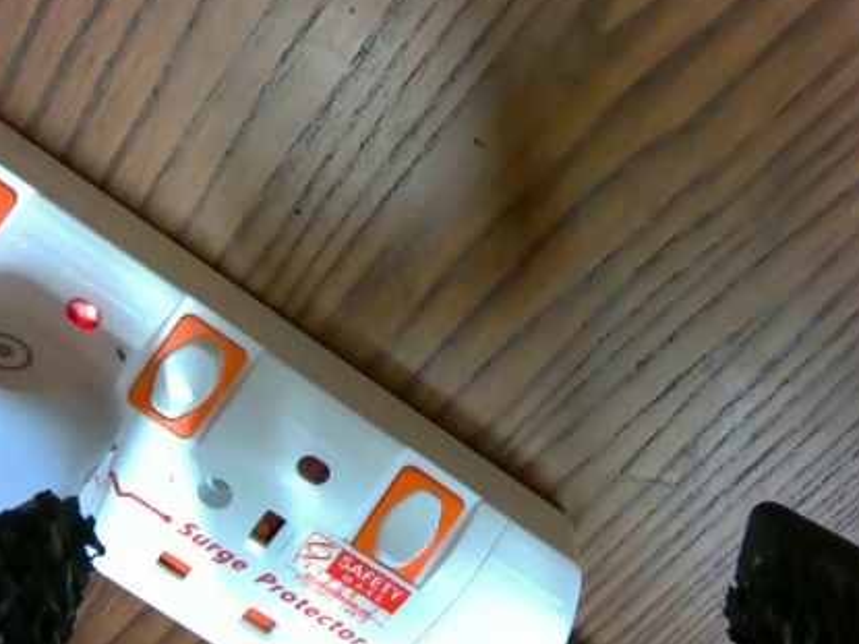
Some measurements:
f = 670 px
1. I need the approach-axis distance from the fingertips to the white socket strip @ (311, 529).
3.3 centimeters.
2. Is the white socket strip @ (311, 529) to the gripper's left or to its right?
Left.
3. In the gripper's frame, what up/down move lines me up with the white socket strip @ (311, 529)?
3.1 centimeters down.
